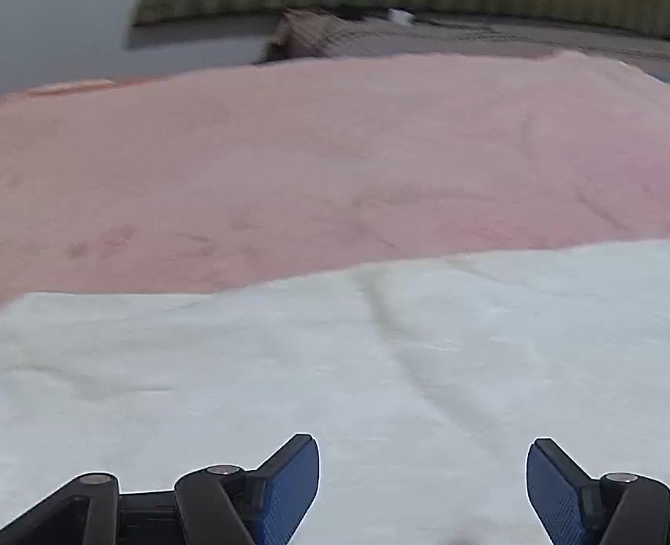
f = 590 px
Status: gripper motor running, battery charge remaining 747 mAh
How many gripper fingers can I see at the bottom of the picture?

Two fingers

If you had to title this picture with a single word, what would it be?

Fabrics

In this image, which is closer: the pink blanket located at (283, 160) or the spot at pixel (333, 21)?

The pink blanket located at (283, 160) is nearer.

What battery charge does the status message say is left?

747 mAh

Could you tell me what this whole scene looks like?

A white cloth lies in the foreground, with a pink cloth spread out beyond it. Two dark gripper fingers with blue pads reach in from the bottom of the view. The background holds a pale surface and some greenish, ridged material along the top.

